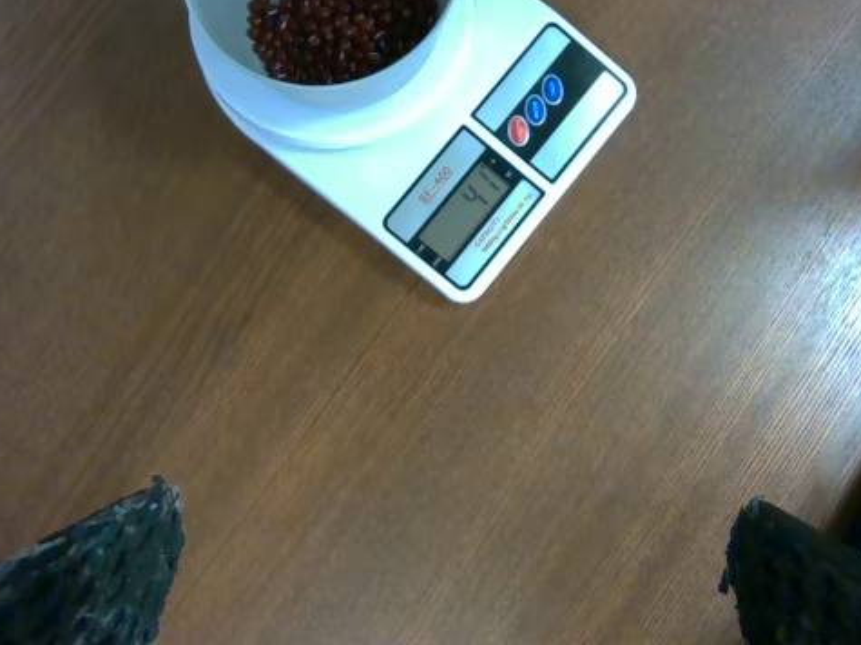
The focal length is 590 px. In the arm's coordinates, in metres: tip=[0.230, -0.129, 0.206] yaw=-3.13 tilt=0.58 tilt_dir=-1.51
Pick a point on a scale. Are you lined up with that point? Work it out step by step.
Scale: at (446, 162)
Going straight down, the gripper lands at: (476, 433)
Offset right in the image: about -0.016 m
Offset up in the image: about 0.138 m
Image right, in the arm's axes = (cos(yaw), sin(yaw)) = (cos(-3.13), sin(-3.13)) = (-1.000, -0.012)
Image up, in the arm's axes = (-sin(yaw), cos(yaw)) = (0.012, -1.000)
Move = offset right * image right + offset up * image up = -0.016 * (-1.000, -0.012) + 0.138 * (0.012, -1.000) = (0.018, -0.138) m
Target = tip + move = (0.230, -0.129) + (0.018, -0.138) = (0.248, -0.267) m
Length of the move = sqrt(0.018^2 + (-0.138)^2) = 0.139 m
Lined up (within 0.02 m)? 0.139 >= 0.02, so no
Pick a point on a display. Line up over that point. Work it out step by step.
Display: at (483, 191)
Going straight down, the gripper lands at: (476, 433)
Offset right in the image: about 0.002 m
Offset up in the image: about 0.124 m
Image right, in the arm's axes = (cos(yaw), sin(yaw)) = (cos(-3.13), sin(-3.13)) = (-1.000, -0.012)
Image up, in the arm's axes = (-sin(yaw), cos(yaw)) = (0.012, -1.000)
Move = offset right * image right + offset up * image up = 0.002 * (-1.000, -0.012) + 0.124 * (0.012, -1.000) = (-0.001, -0.124) m
Target = tip + move = (0.230, -0.129) + (-0.001, -0.124) = (0.229, -0.253) m
Length of the move = sqrt((-0.001)^2 + (-0.124)^2) = 0.124 m
Lined up before the move (within 0.02 m)? 0.124 >= 0.02, so no
